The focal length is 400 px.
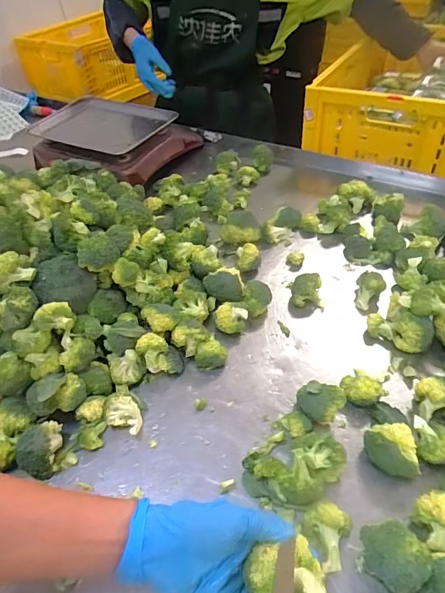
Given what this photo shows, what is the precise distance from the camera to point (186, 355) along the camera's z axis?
23.83 inches

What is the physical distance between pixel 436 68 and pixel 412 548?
1092 mm

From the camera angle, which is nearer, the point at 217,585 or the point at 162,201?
the point at 217,585

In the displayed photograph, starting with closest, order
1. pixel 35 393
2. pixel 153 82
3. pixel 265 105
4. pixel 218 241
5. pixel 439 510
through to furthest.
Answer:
pixel 439 510 → pixel 35 393 → pixel 218 241 → pixel 153 82 → pixel 265 105

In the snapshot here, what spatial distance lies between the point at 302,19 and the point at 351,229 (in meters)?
0.697

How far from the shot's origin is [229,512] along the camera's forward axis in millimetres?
325

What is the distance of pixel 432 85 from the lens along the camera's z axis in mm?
929

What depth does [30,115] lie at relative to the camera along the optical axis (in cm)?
137.2

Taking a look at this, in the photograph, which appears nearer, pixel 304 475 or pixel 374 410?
pixel 304 475

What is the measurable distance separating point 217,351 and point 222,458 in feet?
0.485

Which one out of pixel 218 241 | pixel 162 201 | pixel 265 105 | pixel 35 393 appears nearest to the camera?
pixel 35 393

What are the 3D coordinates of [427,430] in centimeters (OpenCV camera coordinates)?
(25.0, 16.4, 49.1)

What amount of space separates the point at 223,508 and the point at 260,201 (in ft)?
2.474

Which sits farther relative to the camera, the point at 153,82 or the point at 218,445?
the point at 153,82

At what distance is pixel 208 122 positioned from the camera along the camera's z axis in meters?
1.155

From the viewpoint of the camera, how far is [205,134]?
1.105m

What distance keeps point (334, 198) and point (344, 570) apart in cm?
63.4

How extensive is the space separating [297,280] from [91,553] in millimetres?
484

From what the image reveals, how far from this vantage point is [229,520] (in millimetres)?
320

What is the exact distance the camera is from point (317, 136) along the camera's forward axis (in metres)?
0.976

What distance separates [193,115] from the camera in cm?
116.0

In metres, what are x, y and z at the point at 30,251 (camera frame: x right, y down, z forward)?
(-0.283, -0.066, 0.590)

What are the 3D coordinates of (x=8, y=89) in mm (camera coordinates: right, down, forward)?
(-771, -748, 1448)
